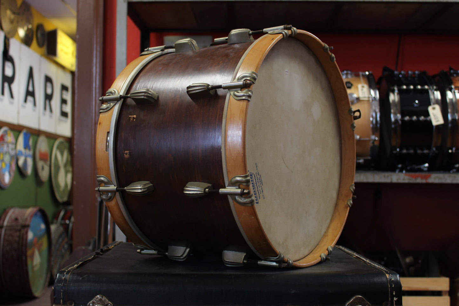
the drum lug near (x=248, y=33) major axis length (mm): 182
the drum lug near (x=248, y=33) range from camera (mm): 1015
